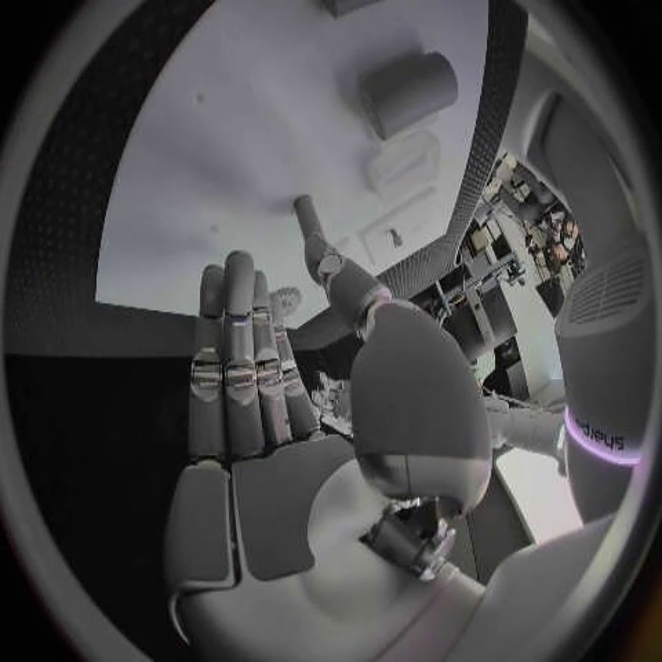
Looking through the camera, the point at <447, 193> is about 20.1 centimeters away.
From the lens, the point at <231, 202> is about 11.6 centimeters away.
The scene depth at the point at <203, 203> is 10.4 centimeters.
